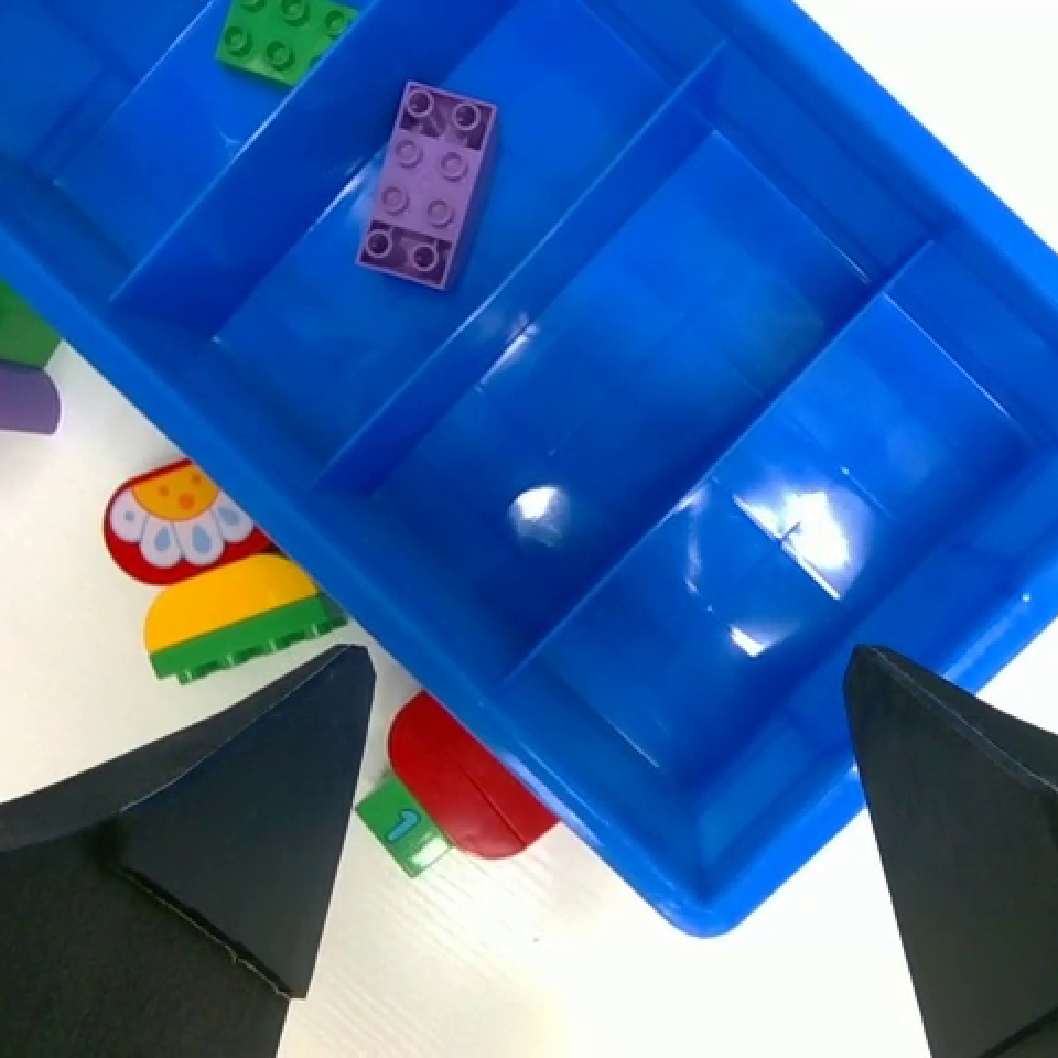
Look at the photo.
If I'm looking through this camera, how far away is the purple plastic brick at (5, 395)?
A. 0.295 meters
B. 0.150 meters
A.
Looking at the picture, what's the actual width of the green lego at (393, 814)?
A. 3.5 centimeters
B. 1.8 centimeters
B.
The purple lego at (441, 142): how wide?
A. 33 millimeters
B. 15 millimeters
A.
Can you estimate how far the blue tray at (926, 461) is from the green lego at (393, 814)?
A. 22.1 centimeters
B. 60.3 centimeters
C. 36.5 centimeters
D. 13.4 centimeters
A.
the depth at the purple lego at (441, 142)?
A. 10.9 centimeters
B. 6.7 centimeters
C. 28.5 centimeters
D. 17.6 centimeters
C.
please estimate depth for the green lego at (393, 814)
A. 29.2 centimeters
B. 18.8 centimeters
A.
